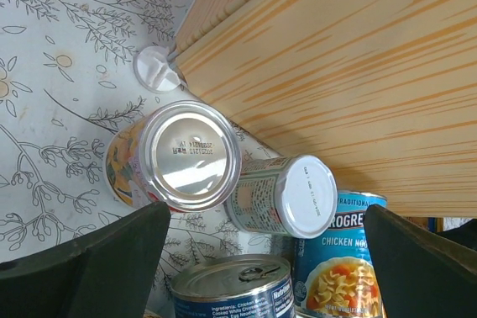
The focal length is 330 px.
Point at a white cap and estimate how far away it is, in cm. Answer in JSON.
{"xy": [306, 204], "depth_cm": 25.1}
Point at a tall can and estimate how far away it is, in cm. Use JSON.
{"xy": [337, 288], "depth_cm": 26.9}
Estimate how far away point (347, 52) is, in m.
0.175
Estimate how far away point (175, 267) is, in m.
0.251
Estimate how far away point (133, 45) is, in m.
0.242
